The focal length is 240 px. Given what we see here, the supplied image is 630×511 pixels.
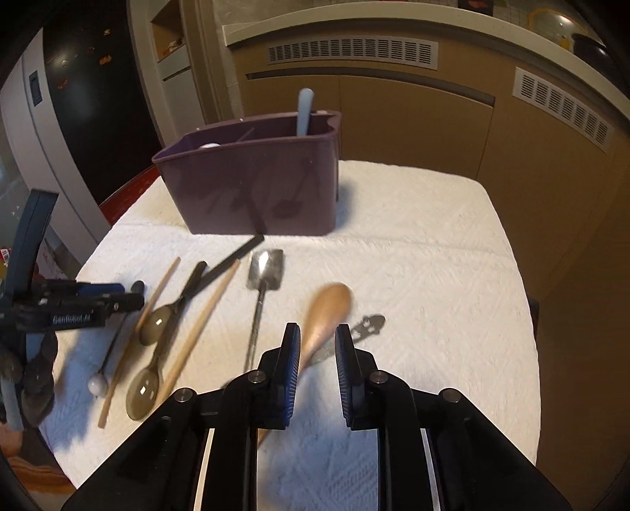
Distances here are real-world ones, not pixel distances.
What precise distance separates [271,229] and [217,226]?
0.209 feet

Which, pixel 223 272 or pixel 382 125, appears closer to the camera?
pixel 223 272

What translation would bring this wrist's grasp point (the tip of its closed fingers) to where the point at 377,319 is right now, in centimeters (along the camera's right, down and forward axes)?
(4.7, 0.5, 5.4)

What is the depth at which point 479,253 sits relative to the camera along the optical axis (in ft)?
0.70

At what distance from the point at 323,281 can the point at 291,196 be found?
8.1 cm

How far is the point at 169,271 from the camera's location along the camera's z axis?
0.23 meters

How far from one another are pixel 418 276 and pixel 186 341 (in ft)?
0.69

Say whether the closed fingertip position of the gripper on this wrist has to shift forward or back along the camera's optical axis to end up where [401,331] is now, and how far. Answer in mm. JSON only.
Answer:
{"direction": "forward", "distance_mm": 45}

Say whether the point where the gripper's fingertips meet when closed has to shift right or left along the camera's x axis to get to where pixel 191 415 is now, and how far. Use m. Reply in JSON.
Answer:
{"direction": "left", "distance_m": 0.040}

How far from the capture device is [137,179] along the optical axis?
1678 mm

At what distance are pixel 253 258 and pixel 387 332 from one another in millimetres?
140

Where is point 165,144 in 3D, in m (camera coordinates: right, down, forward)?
(-1.402, -1.136, 1.735)

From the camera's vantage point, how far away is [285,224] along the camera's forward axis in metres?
0.24

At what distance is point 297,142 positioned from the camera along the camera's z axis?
167 mm

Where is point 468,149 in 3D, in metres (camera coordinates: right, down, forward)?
(0.395, -0.302, 0.484)

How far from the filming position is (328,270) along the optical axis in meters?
0.22

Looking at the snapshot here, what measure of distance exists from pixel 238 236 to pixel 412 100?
57.3 cm

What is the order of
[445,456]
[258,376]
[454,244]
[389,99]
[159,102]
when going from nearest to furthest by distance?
[445,456]
[258,376]
[454,244]
[389,99]
[159,102]

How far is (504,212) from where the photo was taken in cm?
51.7

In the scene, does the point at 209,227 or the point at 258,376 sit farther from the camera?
the point at 209,227

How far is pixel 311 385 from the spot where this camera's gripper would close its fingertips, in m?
0.05

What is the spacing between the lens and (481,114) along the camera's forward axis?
0.39 meters

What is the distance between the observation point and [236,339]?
181mm

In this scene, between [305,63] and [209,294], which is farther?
[305,63]

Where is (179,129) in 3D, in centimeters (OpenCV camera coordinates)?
(-122.1, -122.6, 166.2)

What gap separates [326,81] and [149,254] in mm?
695

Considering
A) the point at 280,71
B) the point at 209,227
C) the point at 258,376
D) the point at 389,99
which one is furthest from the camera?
the point at 280,71
